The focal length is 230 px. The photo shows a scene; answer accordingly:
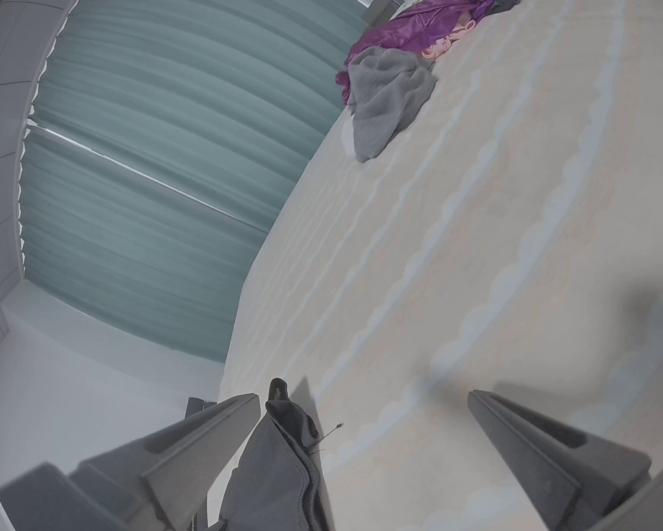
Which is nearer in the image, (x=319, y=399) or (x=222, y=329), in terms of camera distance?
(x=319, y=399)

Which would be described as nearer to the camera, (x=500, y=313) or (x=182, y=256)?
(x=500, y=313)

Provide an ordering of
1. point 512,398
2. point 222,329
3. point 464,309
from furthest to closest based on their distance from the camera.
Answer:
point 222,329 → point 464,309 → point 512,398

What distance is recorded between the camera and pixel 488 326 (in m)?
0.105

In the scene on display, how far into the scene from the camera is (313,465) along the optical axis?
0.157 meters

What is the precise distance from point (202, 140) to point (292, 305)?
4.840 ft

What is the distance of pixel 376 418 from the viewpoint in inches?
5.58

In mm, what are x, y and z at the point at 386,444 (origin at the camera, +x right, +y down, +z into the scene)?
(34, 119, 124)

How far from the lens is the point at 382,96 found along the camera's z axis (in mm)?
289

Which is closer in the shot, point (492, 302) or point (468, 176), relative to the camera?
point (492, 302)

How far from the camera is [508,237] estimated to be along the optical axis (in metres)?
0.113

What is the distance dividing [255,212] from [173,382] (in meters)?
1.793

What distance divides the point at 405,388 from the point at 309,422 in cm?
11.2

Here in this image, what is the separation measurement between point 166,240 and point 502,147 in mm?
1993

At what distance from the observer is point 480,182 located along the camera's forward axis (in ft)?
0.480

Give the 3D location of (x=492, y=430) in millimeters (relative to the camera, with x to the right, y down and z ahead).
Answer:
(58, 60, 59)

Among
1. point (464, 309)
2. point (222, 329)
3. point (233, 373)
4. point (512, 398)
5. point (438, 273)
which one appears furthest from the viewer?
point (222, 329)

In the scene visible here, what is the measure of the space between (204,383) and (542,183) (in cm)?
268.2

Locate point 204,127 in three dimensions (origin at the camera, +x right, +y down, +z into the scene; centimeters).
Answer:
(-81.8, -87.8, 126.3)

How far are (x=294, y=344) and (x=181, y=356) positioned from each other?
2.479 metres

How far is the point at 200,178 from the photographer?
1.416 metres

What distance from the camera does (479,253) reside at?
128 mm

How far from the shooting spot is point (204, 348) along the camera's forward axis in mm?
2156
